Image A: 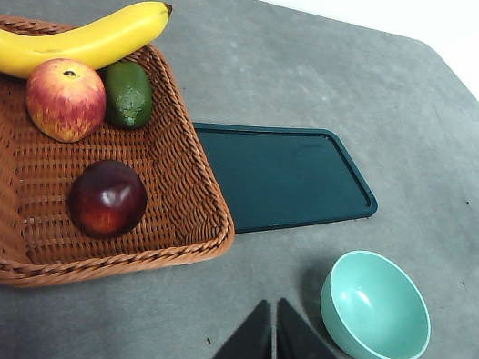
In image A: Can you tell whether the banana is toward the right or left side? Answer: left
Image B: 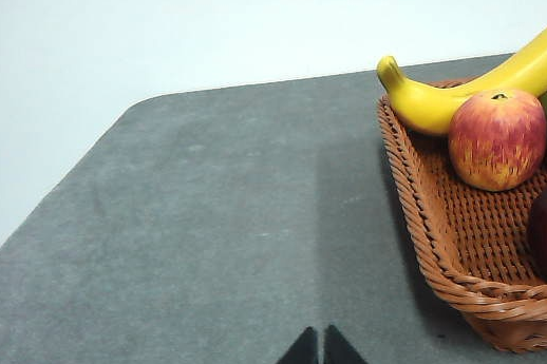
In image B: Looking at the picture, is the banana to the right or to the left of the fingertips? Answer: right
